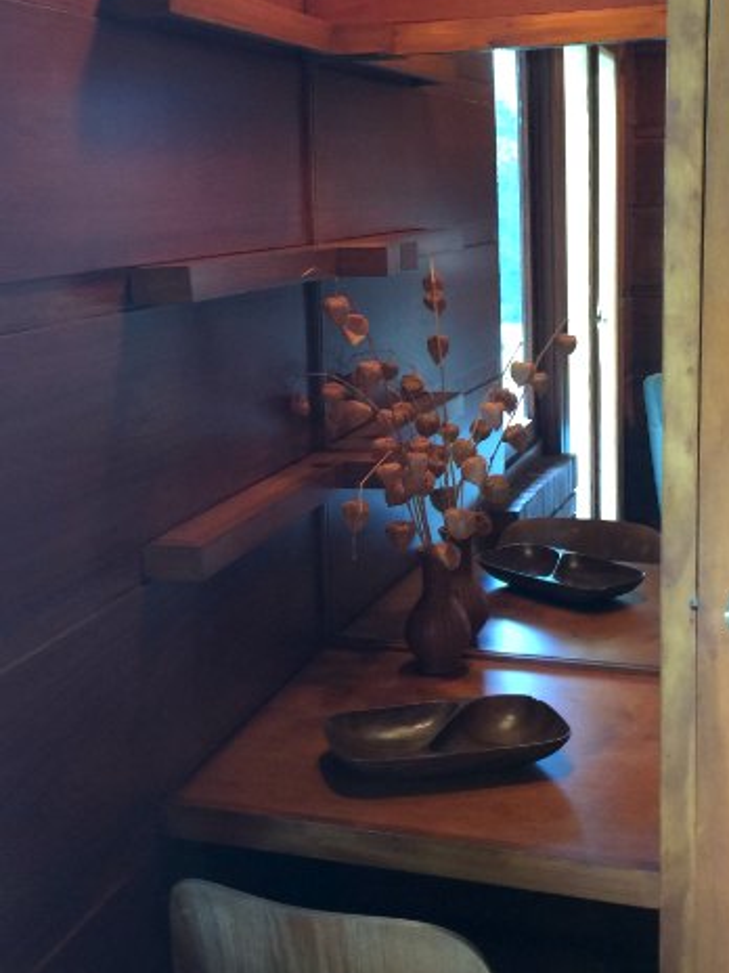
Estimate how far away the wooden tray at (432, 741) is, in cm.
164.6
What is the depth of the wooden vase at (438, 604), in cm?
188.9
